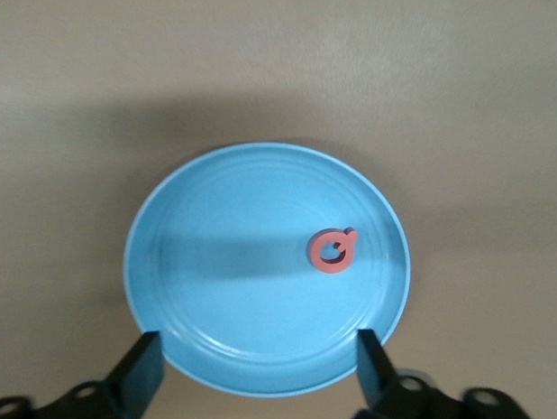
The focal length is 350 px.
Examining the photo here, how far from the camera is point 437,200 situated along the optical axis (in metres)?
0.250

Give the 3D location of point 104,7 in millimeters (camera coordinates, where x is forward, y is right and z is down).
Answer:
(212, -107, -123)

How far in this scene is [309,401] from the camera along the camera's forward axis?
0.305 meters

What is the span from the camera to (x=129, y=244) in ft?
0.760

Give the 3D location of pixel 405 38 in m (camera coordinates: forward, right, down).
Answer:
(0.218, 0.080, -0.108)

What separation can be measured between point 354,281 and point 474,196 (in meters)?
0.107

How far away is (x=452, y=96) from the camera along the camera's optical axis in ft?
0.751

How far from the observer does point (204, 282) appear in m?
0.261

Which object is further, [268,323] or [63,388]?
[63,388]

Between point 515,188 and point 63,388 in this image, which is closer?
point 515,188

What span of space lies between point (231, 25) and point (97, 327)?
0.247 metres

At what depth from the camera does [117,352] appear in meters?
0.289

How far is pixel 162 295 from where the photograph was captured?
25.8 centimetres

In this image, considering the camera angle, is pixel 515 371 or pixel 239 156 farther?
pixel 515 371

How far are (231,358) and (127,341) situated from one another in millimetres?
87

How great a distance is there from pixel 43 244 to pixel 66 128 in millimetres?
90

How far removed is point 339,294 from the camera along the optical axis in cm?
26.5

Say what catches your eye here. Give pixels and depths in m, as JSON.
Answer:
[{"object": "blue plate", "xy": [227, 261], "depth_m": 0.257}]
